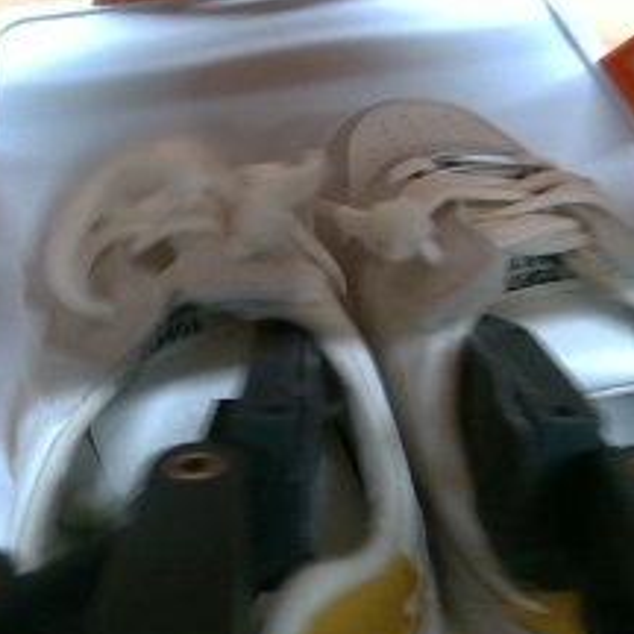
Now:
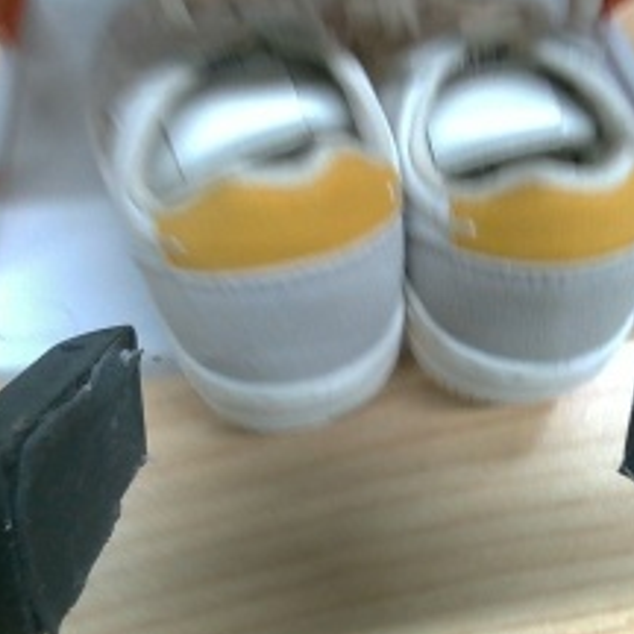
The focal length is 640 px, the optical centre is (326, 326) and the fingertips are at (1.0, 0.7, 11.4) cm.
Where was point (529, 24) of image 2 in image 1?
[601, 241]
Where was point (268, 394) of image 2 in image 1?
out of view
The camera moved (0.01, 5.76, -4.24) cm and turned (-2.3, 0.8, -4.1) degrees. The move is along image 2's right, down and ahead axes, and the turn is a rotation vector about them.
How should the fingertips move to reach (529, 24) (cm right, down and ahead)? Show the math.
Match in image 1: (601, 241)
Lens distortion: small
With the camera's turn undone = (601, 241) rotated by (2.3, -0.8, 4.1) degrees = (598, 235)
Disparity in y = 235 - 24 = 211 px
Pixels from centre = 235 - 326 = -91 px
Depth = (focal length * move down - pixels from centre * move ahead) / disparity = (640 * 5.76 - (-91) * (-4.24)) / 211 = (3686.4 - 385.84) / 211 = 3300.56 / 211 = 15.6 cm
Right of the camera = (x - centre x) * depth / focal length = (529 - 326) * 15.6 / 640 = 4.9 cm
Down from the camera = (y - centre y) * depth / focal length = (24 - 326) * 15.6 / 640 = -7.4 cm
From the fingertips = (right, down, depth) - fingertips = (4.9, -7.4, 15.6) - (1.0, 0.7, 11.4) = (3.9, -8.1, 4.2) cm
Between the fingers? no
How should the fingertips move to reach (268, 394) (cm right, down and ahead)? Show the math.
Match in image 1: out of view, so can't triangulate
Estimated depth ≈ 14.2 cm
Right of the camera = (x - centre x) * depth / focal length = (268 - 326) * 14.2 / 640 = -1.3 cm
Down from the camera = (y - centre y) * depth / focal length = (394 - 326) * 14.2 / 640 = 1.5 cm
From the fingertips = (right, down, depth) - fingertips = (-1.3, 1.5, 14.2) - (1.0, 0.7, 11.4) = (-2.3, 0.8, 2.8) cm
Between the fingers? no
